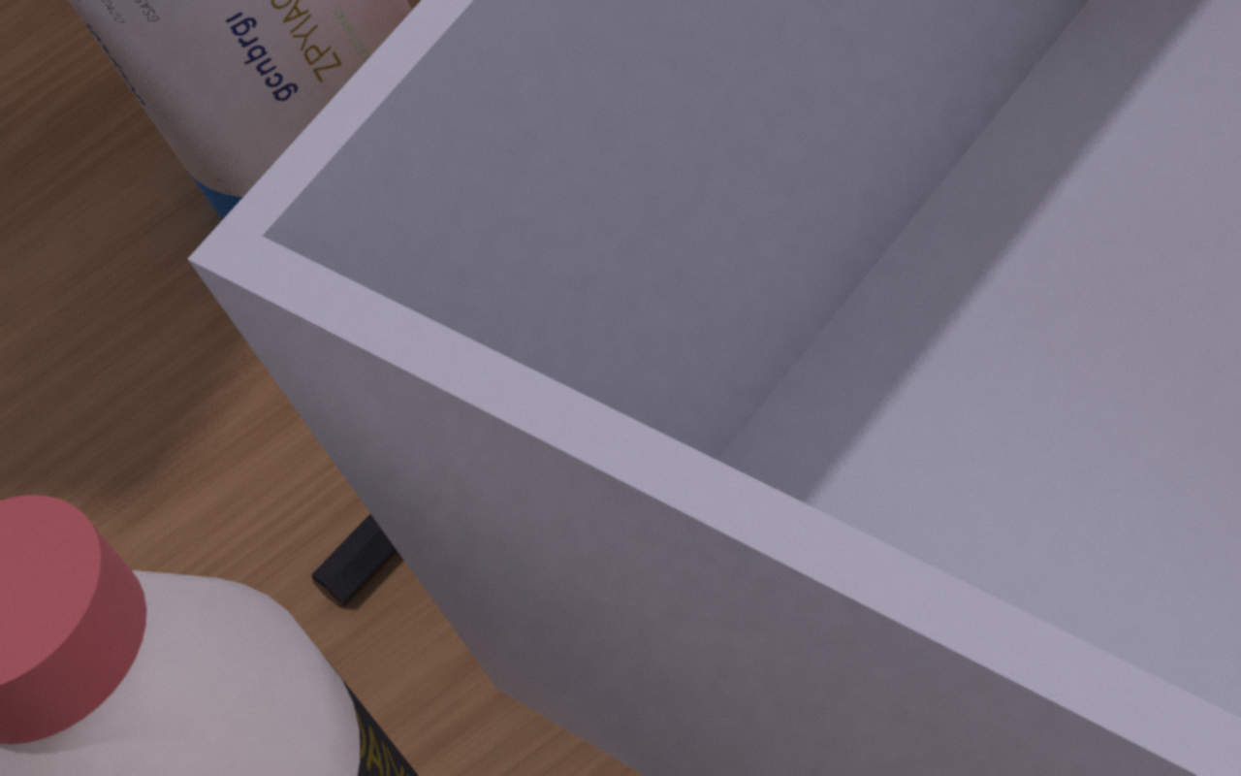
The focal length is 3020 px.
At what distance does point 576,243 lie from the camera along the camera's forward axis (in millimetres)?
480

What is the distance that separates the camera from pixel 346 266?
1.454ft

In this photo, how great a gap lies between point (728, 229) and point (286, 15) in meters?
0.104

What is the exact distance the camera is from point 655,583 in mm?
405

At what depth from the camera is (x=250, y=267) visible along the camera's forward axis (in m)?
0.425

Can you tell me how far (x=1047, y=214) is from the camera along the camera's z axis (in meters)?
0.536

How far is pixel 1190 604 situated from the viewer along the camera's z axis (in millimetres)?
478

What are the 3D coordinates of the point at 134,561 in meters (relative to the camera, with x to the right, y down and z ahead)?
(-0.091, 0.032, 0.566)

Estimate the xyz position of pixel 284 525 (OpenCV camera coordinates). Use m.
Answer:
(-0.062, 0.025, 0.559)

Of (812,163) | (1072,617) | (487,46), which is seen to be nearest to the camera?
(487,46)

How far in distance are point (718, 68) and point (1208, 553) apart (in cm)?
11.1

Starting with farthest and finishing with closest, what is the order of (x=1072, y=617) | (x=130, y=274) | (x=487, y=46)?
(x=130, y=274)
(x=1072, y=617)
(x=487, y=46)

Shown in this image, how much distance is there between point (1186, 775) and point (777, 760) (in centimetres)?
11.4

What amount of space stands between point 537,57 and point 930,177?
4.43 inches

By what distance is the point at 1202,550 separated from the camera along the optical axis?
48.4cm

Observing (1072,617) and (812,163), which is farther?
(812,163)

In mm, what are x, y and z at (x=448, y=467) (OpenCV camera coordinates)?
(-24, 11, 427)

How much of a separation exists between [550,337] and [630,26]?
5.1 centimetres

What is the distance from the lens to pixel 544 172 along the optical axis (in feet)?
1.536

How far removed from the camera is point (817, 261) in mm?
530

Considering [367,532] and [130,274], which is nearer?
[367,532]

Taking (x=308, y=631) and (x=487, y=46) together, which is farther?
(x=308, y=631)

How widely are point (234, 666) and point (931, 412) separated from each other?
6.26 inches
